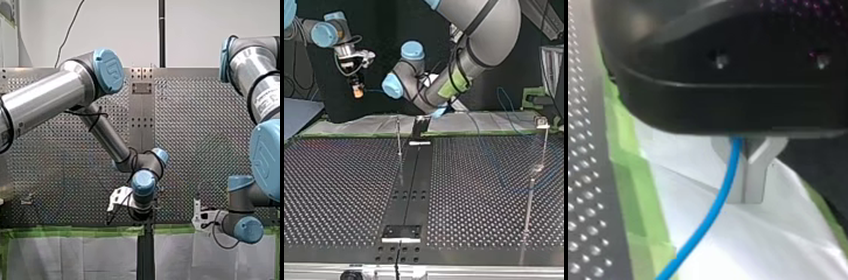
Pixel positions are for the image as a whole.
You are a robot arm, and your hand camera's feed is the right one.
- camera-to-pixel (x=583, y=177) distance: 42.1 centimeters.
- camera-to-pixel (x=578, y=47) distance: 60.3 centimeters.
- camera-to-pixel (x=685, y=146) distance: 60.8 centimeters.
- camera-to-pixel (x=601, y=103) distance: 53.5 centimeters.
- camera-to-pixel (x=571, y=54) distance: 57.3 centimeters.
